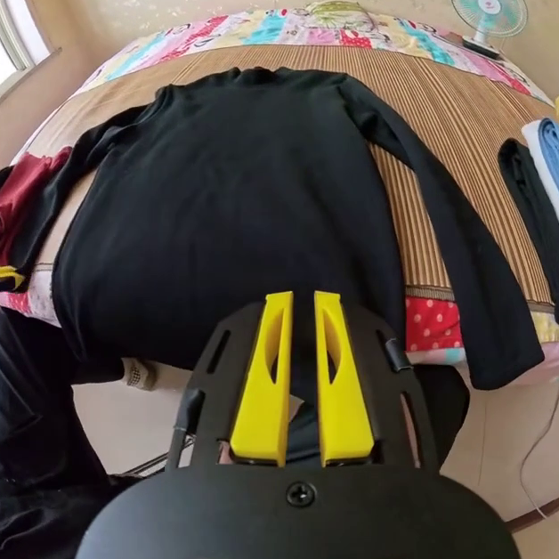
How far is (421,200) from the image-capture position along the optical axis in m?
0.290

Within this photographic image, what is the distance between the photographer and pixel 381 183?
0.273m

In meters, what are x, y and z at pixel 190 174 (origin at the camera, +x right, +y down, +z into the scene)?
(-0.121, -0.142, 0.311)

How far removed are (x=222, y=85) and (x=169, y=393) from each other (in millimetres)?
900

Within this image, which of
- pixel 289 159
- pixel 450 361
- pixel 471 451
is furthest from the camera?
pixel 471 451

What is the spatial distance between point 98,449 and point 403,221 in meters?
1.213

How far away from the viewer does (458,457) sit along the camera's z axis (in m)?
0.628

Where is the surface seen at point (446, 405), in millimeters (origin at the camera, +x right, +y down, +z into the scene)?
(180, 134, 210)

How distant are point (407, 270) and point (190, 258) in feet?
0.760

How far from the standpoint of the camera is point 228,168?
311 millimetres

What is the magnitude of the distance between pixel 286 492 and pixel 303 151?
348 millimetres

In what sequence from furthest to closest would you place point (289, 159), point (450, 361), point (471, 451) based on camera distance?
point (471, 451)
point (289, 159)
point (450, 361)

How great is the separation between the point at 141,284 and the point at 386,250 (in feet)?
0.871

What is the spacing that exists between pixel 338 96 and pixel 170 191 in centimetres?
32.0

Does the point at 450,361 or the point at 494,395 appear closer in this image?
the point at 450,361

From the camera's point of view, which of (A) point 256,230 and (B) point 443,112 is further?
(B) point 443,112

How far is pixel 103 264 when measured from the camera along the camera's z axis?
26.7 centimetres

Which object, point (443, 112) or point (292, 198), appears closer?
point (292, 198)

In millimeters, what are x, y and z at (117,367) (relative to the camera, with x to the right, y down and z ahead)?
(-478, 243, 619)

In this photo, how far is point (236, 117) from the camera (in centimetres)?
36.4

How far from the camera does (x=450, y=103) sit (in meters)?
0.408

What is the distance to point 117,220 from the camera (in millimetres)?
288

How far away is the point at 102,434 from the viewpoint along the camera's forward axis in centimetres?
71.7
